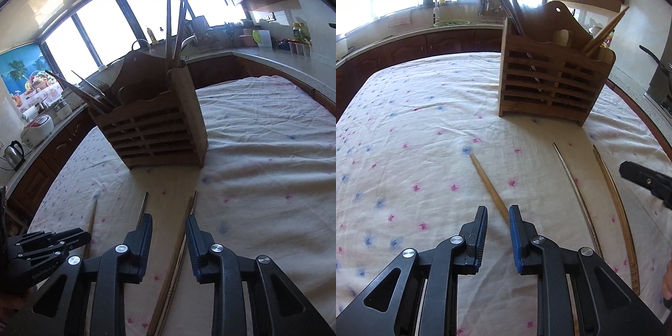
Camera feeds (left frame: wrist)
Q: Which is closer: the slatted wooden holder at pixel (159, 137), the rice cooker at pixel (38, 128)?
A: The slatted wooden holder is in front.
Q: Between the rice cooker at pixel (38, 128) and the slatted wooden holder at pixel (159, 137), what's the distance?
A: ~127.5 centimetres
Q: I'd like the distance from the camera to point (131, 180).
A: Looks like 26.4 centimetres.
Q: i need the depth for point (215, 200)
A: About 17.9 centimetres from the camera.
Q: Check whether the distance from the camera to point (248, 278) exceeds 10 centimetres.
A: No
